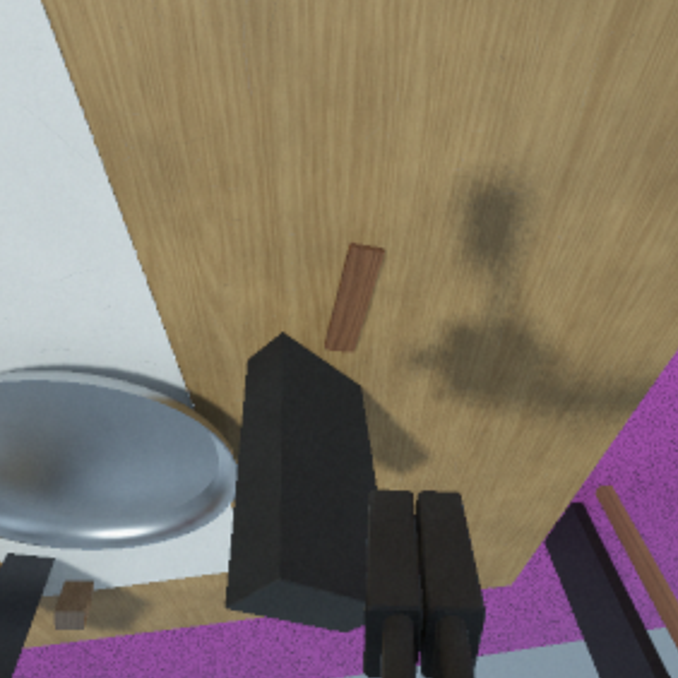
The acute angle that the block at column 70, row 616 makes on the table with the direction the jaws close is 68 deg.
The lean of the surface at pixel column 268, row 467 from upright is 0 deg.
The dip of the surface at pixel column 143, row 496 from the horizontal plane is 0 deg.
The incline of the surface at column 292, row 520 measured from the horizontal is 90 deg.
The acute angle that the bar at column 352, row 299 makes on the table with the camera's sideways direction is 78 deg.
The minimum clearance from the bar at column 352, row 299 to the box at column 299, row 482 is 1.0 cm.
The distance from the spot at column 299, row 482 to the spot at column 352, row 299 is 11.7 cm.
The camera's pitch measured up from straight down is 42 deg.
